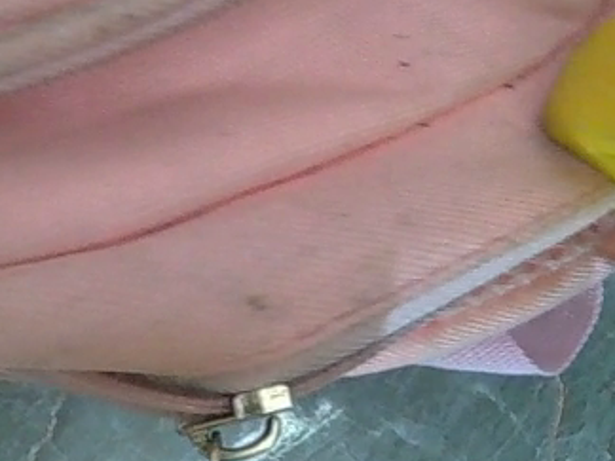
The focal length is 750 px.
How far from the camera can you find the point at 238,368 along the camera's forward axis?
0.110 m

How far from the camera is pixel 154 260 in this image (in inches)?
4.11

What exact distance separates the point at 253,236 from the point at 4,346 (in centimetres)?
3.9

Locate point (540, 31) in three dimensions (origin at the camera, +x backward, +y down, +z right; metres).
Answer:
(-0.124, -0.031, 0.035)

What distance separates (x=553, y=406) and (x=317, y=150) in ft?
0.433

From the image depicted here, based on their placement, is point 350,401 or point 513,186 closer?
point 513,186

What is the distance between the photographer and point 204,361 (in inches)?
4.24

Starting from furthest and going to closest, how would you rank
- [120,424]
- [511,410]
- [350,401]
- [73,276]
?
1. [511,410]
2. [350,401]
3. [120,424]
4. [73,276]

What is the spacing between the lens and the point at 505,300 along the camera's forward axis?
0.130m

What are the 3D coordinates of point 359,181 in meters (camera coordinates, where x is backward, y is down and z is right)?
(-0.114, -0.007, 0.007)

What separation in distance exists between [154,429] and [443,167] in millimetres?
88

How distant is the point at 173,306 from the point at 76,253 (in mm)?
16

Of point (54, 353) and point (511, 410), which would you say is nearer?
point (54, 353)

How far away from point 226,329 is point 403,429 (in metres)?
0.096

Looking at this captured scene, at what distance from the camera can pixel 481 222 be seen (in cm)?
11.6

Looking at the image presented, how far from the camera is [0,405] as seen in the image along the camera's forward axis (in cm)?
14.7

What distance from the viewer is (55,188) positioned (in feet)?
0.336

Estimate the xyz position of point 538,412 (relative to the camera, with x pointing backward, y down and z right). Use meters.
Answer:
(-0.209, 0.049, 0.062)

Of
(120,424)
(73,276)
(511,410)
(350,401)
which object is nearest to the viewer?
(73,276)

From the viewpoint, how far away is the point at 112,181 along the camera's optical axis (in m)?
0.104

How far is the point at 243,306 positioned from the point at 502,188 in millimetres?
42

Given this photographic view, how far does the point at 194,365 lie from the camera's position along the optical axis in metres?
0.107

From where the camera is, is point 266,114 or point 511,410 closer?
point 266,114
